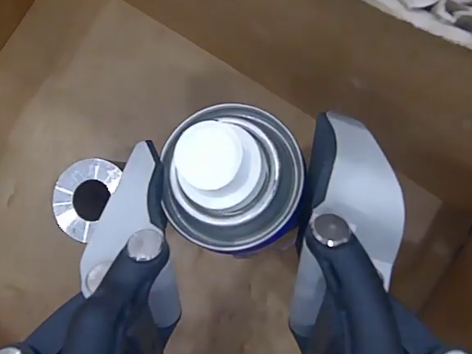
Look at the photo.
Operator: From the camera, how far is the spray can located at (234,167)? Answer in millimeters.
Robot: 88 millimeters
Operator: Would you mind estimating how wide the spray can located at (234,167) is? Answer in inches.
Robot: 1.4 inches
